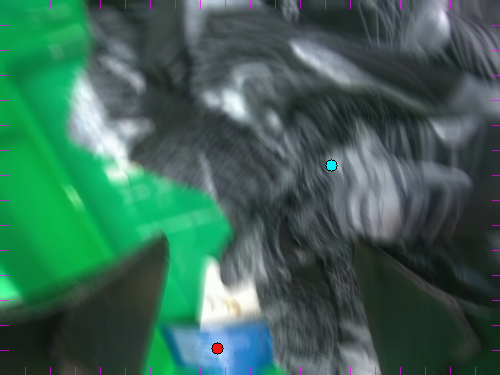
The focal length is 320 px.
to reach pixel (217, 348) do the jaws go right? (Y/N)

N.

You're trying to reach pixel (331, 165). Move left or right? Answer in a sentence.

In the photo, pixel (331, 165) is found to the right of the gripper.

